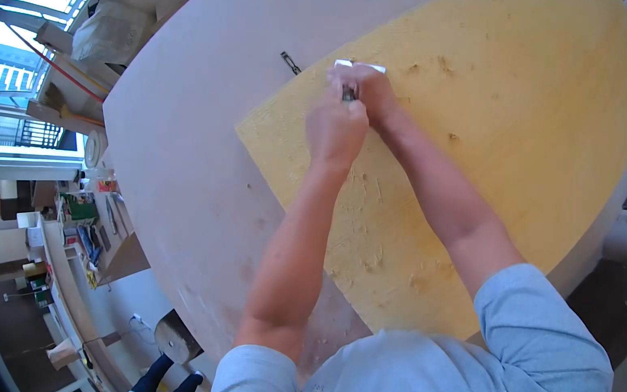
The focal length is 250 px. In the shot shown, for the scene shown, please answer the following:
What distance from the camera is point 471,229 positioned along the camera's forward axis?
25.9 centimetres

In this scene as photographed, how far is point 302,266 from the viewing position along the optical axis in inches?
11.23

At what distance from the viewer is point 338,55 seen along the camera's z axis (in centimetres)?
44.1

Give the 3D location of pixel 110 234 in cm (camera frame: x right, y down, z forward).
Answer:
(-94.5, 18.7, 85.0)

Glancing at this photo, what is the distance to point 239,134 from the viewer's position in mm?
497

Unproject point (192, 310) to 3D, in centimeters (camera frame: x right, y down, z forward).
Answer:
(-34.2, 32.0, 57.9)

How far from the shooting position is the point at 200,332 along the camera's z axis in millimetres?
585

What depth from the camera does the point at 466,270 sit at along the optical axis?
0.833ft

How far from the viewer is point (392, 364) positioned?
0.263m

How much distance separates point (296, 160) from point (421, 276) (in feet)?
1.097

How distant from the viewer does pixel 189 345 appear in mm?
1029

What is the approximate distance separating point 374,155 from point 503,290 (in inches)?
12.63

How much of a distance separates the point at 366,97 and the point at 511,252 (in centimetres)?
30.4

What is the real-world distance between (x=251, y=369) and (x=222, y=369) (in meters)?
0.060

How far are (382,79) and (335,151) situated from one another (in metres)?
0.167

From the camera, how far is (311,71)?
44.8 centimetres

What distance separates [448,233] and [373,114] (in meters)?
0.207

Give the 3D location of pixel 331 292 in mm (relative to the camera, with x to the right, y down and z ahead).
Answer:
(36, 203, 493)
